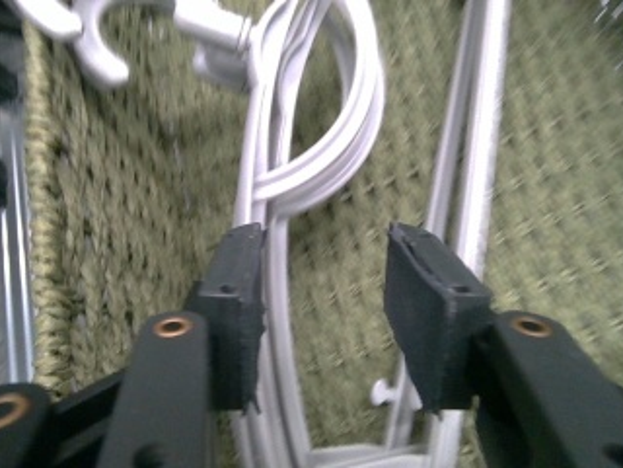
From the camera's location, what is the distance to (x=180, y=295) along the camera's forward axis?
0.612 ft

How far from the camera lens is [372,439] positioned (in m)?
0.18

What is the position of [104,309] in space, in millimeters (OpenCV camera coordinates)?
(-60, 22, 119)

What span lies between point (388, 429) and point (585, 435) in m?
0.15

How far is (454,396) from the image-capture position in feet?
0.26

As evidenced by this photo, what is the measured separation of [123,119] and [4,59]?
1156 millimetres

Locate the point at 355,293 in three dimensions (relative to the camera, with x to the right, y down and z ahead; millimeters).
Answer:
(21, 29, 206)

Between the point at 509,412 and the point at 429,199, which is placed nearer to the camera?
the point at 509,412

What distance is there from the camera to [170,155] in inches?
9.45

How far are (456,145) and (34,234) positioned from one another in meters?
0.19

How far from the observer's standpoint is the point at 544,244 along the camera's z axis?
20.3 centimetres

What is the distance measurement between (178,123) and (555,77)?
210 millimetres

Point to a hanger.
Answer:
(281, 322)

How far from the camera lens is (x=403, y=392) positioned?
0.613 feet

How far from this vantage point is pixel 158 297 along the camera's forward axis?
16.1 centimetres

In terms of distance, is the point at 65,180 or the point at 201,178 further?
the point at 201,178

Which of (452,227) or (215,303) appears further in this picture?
(452,227)

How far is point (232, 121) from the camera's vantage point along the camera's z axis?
24.6 centimetres
